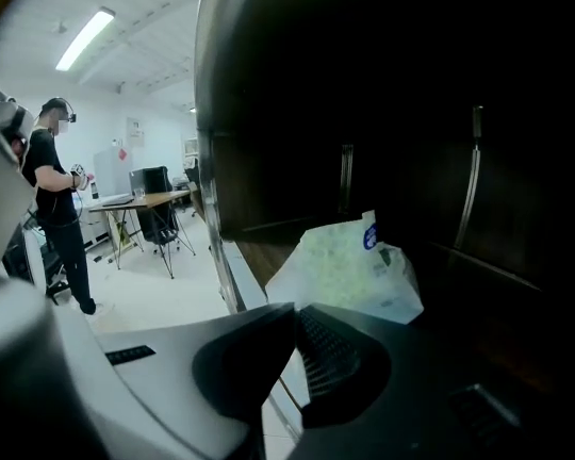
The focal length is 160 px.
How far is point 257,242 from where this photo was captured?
32.0 centimetres

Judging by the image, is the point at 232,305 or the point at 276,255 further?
the point at 232,305

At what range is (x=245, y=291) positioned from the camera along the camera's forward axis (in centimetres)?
20.5

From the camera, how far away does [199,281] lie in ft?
4.301

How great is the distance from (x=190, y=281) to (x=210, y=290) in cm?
25.7

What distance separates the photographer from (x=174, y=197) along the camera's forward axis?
1.392m

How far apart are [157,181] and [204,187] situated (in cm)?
228.7

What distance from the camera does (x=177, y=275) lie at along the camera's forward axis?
54.06 inches

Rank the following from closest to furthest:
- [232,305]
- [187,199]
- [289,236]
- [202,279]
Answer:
1. [289,236]
2. [232,305]
3. [202,279]
4. [187,199]

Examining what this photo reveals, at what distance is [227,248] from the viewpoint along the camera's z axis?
0.301m

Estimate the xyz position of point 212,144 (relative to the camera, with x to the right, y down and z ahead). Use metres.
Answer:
(-0.162, -0.179, 0.299)

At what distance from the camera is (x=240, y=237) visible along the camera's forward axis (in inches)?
13.39

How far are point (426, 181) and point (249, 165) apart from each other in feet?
1.334

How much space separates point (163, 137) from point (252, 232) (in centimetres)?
406.1

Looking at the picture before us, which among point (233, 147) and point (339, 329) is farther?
point (233, 147)

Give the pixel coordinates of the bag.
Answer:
(349, 269)

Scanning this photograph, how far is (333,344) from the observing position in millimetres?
70

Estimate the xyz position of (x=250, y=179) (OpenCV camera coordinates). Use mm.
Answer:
(-88, -119, 364)

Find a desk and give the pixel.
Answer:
(143, 199)
